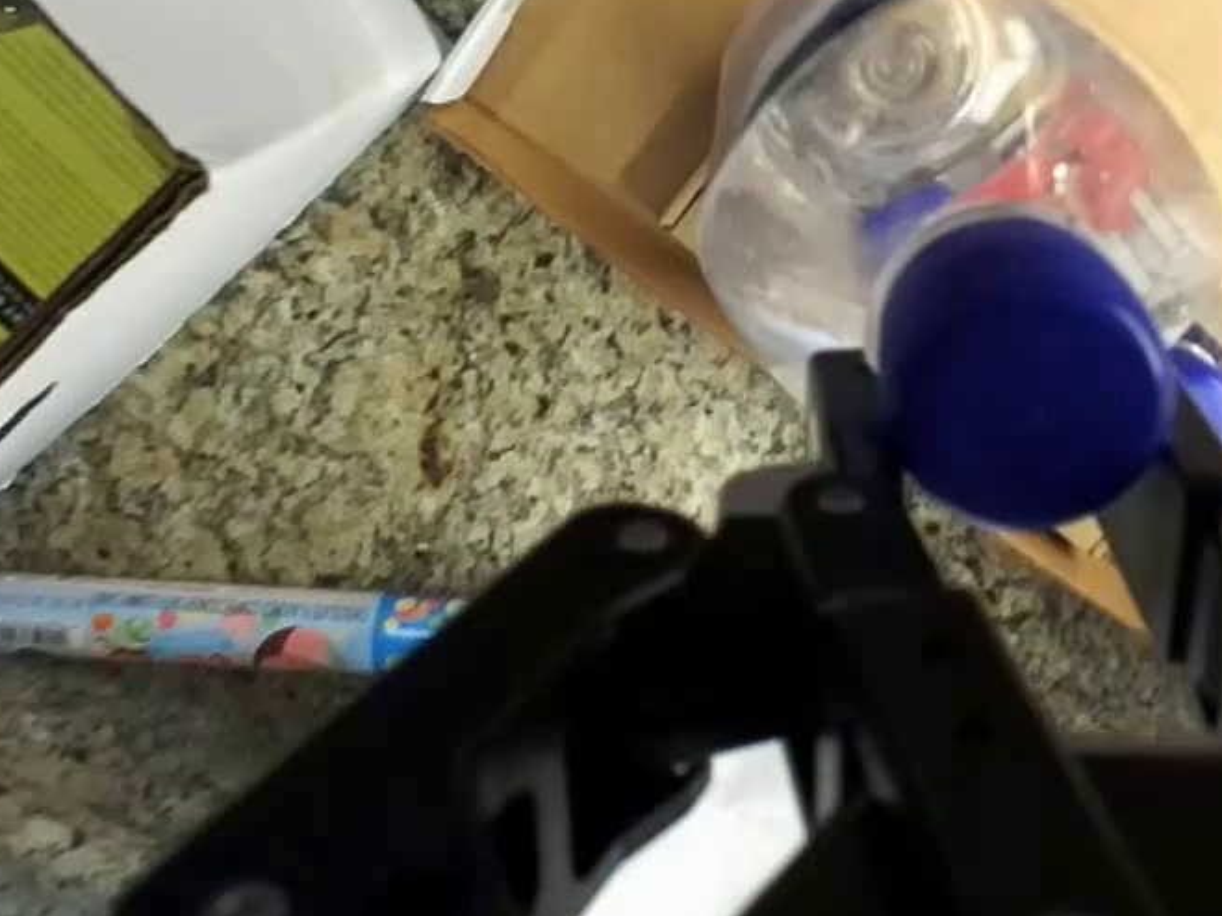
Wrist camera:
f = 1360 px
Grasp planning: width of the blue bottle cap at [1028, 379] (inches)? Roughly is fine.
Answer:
about 1 in
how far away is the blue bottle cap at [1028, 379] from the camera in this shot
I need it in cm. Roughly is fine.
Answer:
about 14 cm
